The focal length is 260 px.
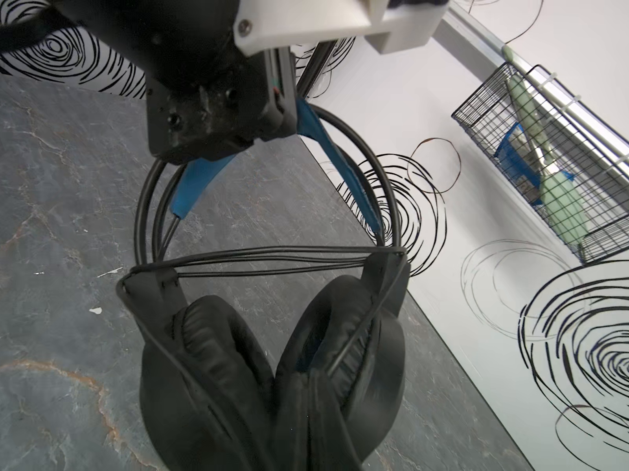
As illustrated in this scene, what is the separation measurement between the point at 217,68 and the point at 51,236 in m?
0.31

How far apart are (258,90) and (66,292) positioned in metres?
0.30

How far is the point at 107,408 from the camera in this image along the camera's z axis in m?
0.24

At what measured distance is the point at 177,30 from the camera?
3.69 inches

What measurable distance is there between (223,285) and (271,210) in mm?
192

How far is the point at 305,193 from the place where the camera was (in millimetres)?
633

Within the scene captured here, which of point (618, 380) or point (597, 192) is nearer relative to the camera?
point (597, 192)

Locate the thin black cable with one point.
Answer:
(284, 258)

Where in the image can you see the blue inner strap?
[203,183]

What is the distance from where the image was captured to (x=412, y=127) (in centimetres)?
64.1

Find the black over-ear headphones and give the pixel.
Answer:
[206,358]

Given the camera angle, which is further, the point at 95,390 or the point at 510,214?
the point at 510,214

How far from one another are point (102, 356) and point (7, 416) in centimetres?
6.7

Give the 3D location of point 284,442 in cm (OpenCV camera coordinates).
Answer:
(-0.7, 4.6, 6.2)

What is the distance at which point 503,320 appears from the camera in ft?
1.90

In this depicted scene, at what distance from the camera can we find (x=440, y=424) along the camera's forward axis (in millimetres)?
466

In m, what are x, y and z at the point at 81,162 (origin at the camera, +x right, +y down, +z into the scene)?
(-0.321, -0.094, 0.351)

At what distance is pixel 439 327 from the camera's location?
65.9cm

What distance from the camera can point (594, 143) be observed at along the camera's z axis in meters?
0.43
